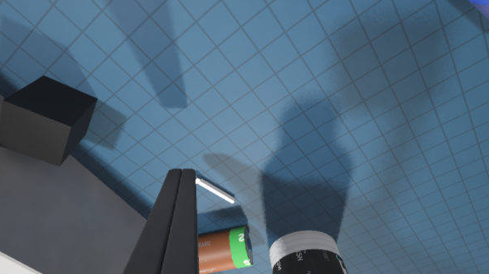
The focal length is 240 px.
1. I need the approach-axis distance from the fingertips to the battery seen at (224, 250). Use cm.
approximately 0.5 centimetres
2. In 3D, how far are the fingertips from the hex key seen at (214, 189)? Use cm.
approximately 4.6 centimetres
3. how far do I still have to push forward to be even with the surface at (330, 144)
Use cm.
approximately 2.5 centimetres
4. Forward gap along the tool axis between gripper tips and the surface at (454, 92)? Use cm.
approximately 2.5 centimetres
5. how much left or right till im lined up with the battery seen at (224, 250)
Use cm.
2.1 centimetres right
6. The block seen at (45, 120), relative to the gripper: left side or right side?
left
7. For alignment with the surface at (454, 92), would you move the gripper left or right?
right
